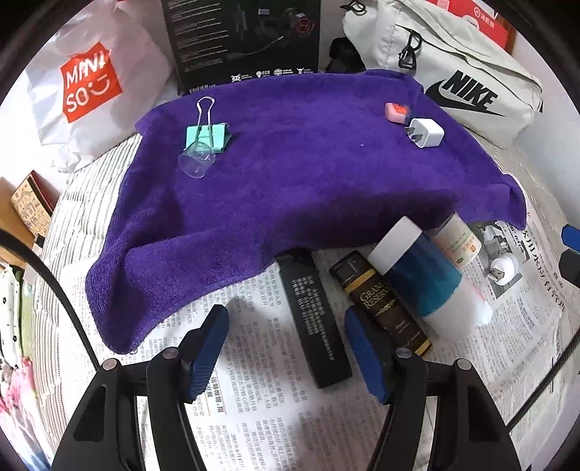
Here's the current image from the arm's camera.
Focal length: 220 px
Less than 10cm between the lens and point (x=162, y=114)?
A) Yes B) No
B)
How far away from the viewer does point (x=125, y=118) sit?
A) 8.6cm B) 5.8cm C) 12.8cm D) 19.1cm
D)
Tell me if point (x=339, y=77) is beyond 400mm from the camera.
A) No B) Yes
A)
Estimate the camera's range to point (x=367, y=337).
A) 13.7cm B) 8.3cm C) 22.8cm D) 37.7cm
B)
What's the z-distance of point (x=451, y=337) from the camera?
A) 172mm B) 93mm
B)
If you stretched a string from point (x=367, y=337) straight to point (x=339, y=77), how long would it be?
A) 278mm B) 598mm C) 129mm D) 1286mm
A)
